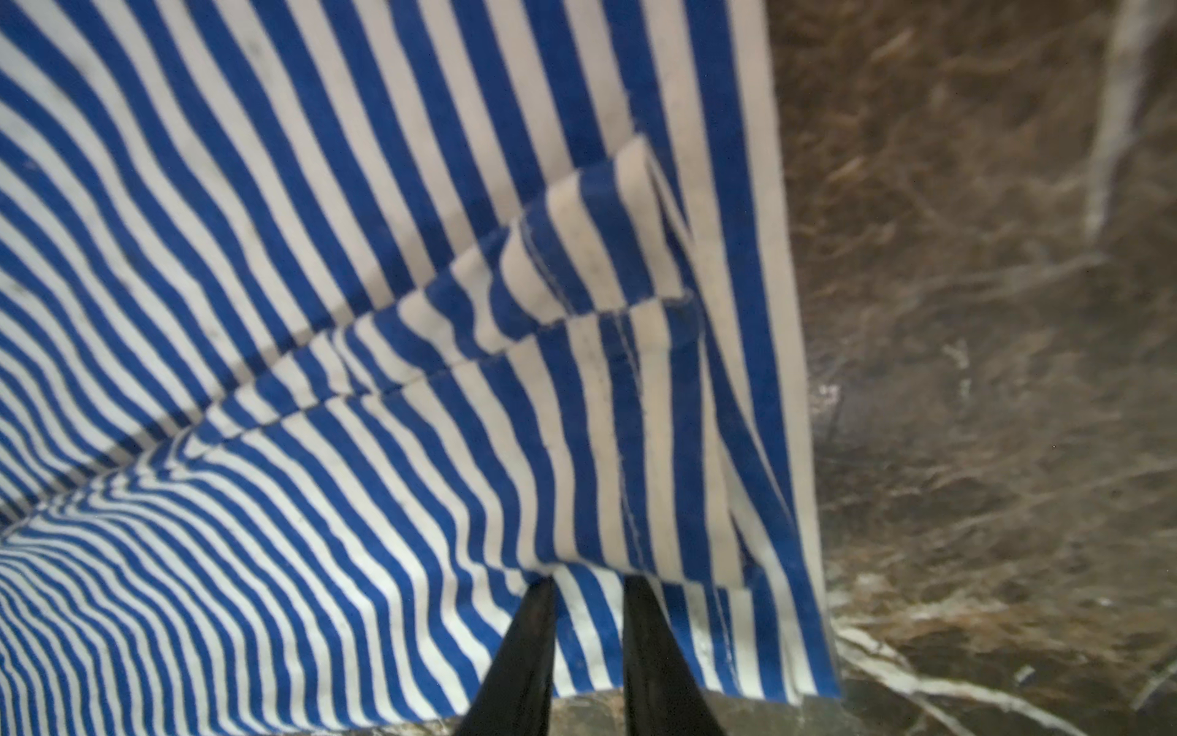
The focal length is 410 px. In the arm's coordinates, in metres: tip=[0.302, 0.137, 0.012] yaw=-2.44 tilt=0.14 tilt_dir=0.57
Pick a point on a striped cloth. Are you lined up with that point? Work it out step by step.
Striped cloth: at (402, 361)
Going straight down, the gripper lands at: (589, 601)
Error right in the picture ≈ -0.037 m
Error up in the picture ≈ 0.054 m
Picture right, in the arm's axes = (cos(yaw), sin(yaw)) = (cos(-2.44), sin(-2.44)) = (-0.764, -0.645)
Picture up, in the arm's axes = (-sin(yaw), cos(yaw)) = (0.645, -0.764)
Move = error right × picture right + error up × picture up = -0.037 × (-0.764, -0.645) + 0.054 × (0.645, -0.764) = (0.063, -0.017) m
Goal = tip + move = (0.302, 0.137) + (0.063, -0.017) = (0.365, 0.120) m
Length of the move = √(0.063² + (-0.017)²) = 0.065 m
Lined up (within 0.02 m)? 0.065 ≥ 0.02, so no
